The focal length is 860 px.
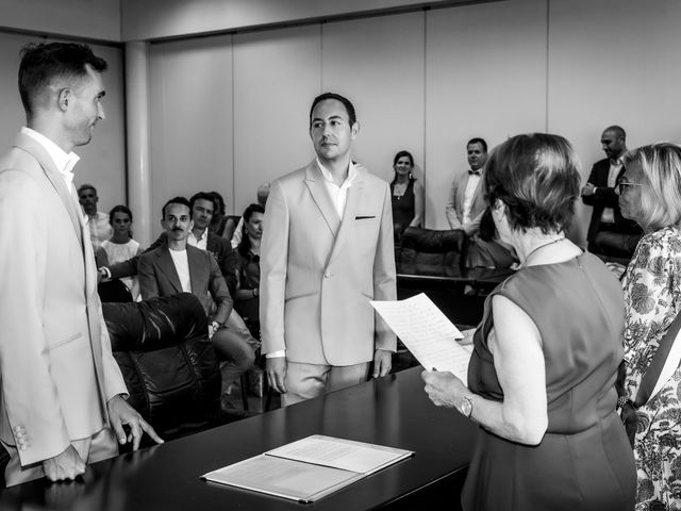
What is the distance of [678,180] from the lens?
2555 millimetres

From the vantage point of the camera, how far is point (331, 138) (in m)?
3.03

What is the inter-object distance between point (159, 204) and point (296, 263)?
30.2 ft

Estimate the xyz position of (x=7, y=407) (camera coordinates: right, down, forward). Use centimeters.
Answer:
(-72, 33, 186)

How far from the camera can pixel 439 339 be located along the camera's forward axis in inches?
86.5

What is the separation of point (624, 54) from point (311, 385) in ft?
20.6

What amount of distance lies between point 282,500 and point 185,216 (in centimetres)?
368

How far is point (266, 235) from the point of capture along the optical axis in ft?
9.95

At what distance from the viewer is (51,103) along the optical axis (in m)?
2.06

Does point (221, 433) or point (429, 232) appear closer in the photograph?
point (221, 433)

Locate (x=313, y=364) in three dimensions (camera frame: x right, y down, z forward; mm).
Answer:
(-97, 389, 3064)

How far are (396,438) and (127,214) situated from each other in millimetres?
5900

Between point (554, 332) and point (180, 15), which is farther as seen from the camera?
point (180, 15)

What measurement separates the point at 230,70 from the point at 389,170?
2810mm

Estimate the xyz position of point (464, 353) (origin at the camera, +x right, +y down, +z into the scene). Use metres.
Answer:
(0.32, 0.25, 2.21)

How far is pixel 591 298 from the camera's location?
159 cm

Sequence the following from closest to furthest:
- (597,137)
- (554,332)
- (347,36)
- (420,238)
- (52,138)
(554,332)
(52,138)
(420,238)
(597,137)
(347,36)

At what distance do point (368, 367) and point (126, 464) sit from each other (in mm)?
1395

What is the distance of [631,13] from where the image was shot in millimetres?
8109

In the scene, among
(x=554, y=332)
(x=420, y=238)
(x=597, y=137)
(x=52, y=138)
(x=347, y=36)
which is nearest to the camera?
(x=554, y=332)

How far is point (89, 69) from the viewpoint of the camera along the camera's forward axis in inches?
83.1

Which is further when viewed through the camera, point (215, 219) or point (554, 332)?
point (215, 219)

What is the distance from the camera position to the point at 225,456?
2.01 m
